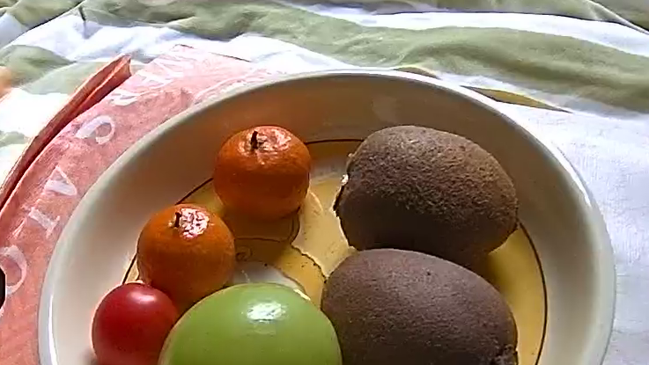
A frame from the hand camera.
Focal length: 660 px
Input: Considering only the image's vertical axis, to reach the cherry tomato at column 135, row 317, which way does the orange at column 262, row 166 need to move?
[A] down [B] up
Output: [A]
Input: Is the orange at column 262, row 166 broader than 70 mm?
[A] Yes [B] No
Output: [B]
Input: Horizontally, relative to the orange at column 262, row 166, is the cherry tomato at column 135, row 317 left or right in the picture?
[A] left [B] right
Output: [A]
